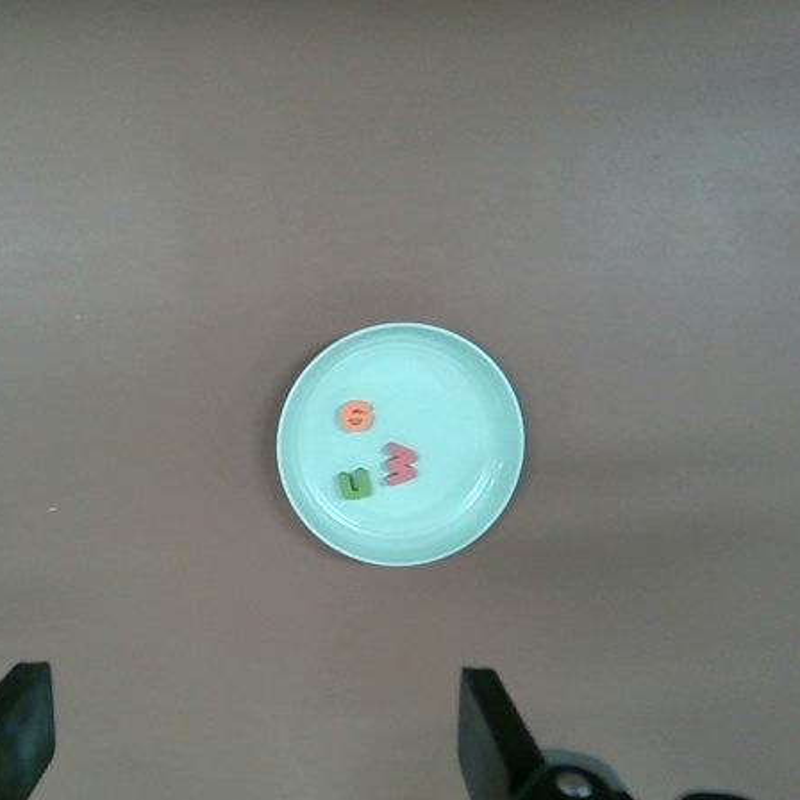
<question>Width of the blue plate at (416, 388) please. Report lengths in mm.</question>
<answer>199 mm</answer>
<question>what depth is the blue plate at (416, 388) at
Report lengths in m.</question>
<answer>0.566 m</answer>
